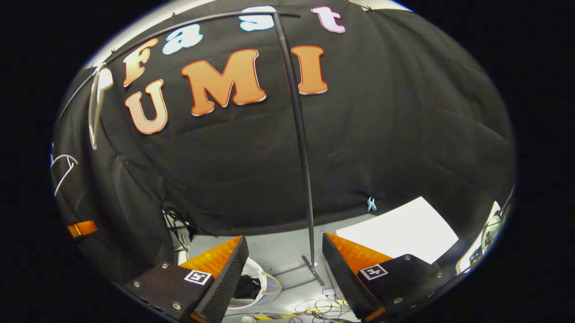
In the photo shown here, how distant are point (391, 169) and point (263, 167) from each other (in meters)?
0.95

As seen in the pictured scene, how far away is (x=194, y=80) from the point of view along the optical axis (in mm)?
544

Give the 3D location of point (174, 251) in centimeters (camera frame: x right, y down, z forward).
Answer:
(-97.8, 89.0, 85.6)

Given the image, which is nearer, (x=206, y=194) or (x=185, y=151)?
(x=185, y=151)

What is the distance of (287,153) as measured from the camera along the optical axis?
2.731 ft

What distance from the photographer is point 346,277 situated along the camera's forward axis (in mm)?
71

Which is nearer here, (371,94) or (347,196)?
(371,94)

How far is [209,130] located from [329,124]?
2.046 ft

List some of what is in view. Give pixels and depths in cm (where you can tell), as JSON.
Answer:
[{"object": "yellow-black striped tape", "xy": [278, 316]}, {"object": "grey floor", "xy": [278, 252], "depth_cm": 102.8}, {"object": "garment", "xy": [248, 287]}]

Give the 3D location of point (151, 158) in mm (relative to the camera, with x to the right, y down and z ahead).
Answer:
(-839, -27, 692)

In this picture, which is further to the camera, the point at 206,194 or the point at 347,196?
the point at 347,196

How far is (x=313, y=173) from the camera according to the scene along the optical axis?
0.92 m

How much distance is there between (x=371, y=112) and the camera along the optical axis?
81.2 cm

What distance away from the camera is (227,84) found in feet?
1.98

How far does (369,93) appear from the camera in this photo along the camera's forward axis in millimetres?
756

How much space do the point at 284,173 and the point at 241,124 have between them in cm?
39.1

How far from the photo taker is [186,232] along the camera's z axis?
1105 millimetres

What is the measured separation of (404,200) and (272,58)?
165.6 centimetres
